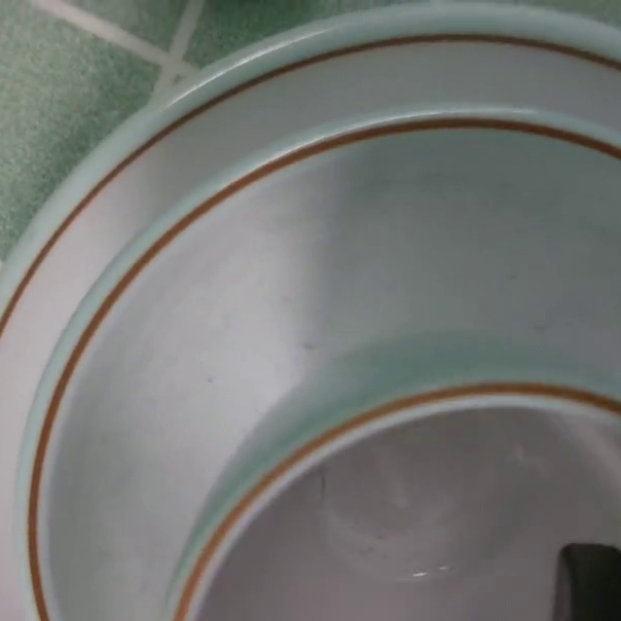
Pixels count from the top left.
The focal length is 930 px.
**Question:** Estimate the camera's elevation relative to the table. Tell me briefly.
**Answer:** It's 17.6 centimeters up.

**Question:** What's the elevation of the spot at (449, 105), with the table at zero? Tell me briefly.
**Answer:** It's 1.7 centimeters up.

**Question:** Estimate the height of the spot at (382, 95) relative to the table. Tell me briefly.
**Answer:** Its height is 1.7 centimeters.

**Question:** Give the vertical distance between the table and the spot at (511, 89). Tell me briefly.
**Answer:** It's 1.8 centimeters up.

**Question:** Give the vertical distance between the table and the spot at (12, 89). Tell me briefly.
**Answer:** It's 0.0 centimeters up.

